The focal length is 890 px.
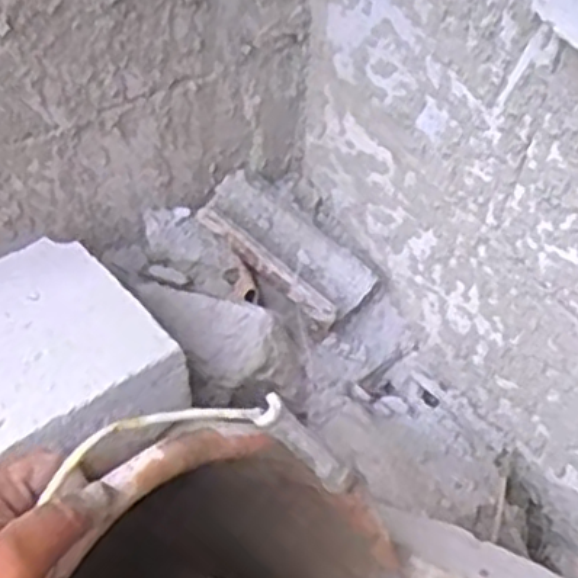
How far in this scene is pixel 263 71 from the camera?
31.00 inches

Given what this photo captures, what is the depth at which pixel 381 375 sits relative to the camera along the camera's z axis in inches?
33.09

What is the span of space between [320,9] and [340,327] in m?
0.279

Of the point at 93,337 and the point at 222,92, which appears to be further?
the point at 222,92

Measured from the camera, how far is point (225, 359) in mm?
731

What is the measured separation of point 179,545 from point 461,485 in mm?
229

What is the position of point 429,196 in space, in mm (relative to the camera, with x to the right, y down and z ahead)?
(113, -74, 717)

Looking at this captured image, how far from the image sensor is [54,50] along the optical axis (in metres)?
0.657

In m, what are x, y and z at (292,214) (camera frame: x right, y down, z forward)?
(0.003, -0.069, 0.821)

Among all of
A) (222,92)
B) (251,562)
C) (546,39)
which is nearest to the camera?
(546,39)

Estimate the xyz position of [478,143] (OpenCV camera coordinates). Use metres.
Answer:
(0.137, -0.105, 0.639)

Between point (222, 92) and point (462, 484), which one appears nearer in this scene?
point (462, 484)

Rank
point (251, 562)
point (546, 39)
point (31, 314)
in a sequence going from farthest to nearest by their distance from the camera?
point (31, 314)
point (251, 562)
point (546, 39)

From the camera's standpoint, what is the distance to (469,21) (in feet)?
1.946

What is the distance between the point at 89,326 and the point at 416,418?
0.308 metres

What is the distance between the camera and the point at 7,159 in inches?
27.63

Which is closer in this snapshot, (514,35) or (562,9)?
(562,9)

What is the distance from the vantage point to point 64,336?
667mm

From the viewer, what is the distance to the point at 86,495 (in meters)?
0.403

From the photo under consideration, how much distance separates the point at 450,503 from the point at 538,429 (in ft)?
0.321

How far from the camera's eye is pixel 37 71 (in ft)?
2.174

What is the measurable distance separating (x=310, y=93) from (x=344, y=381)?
0.263m

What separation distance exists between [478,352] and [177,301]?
25.5cm
